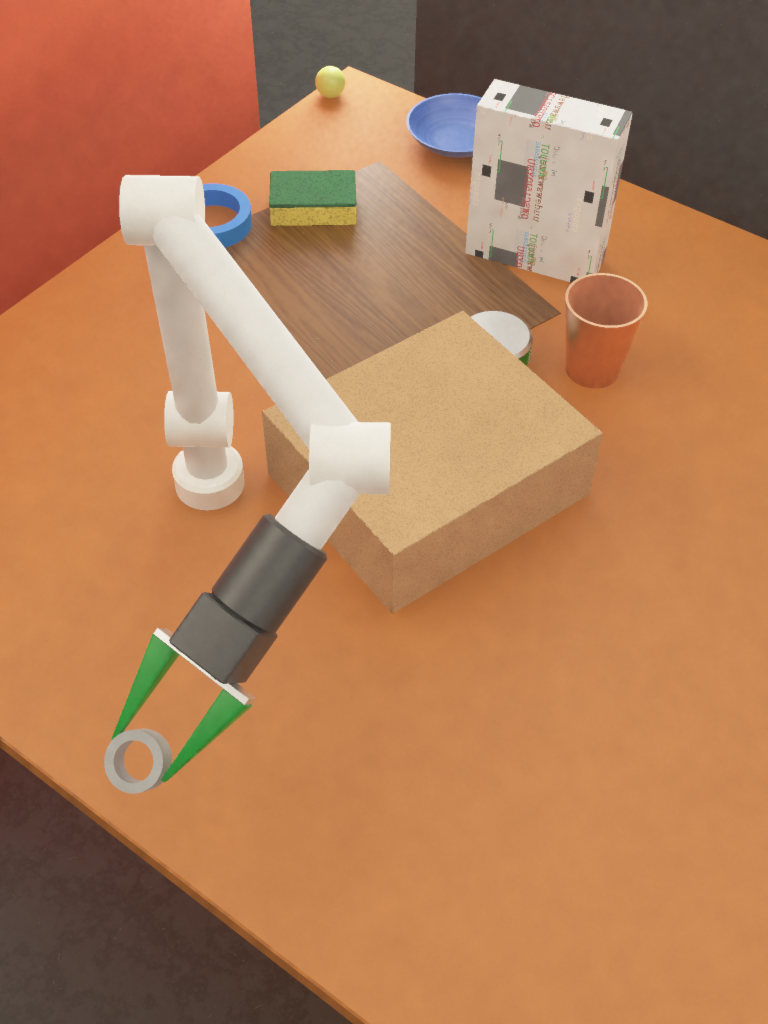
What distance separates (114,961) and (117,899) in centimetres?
9.6

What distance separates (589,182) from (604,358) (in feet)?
0.682

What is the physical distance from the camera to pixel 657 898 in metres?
0.978

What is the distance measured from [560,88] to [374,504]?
96.3cm

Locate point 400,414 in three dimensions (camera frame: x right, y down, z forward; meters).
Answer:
(0.016, -0.097, 1.186)

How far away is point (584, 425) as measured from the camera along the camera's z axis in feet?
3.868

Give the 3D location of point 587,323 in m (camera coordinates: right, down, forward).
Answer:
(0.215, -0.199, 1.261)

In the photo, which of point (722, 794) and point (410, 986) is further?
point (722, 794)

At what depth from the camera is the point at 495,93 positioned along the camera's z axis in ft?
4.404

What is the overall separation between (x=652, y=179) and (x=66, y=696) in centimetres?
119.3

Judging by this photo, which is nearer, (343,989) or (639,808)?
(343,989)

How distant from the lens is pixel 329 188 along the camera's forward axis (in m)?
1.514

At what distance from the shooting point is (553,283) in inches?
57.40

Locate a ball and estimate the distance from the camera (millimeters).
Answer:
[330, 82], 1673 millimeters

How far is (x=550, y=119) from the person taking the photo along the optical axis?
1311 millimetres

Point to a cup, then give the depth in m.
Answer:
[596, 343], 1.281 m

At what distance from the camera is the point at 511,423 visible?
1180 millimetres

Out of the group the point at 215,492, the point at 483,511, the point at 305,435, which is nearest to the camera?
the point at 305,435

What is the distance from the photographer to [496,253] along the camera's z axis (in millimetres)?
1469
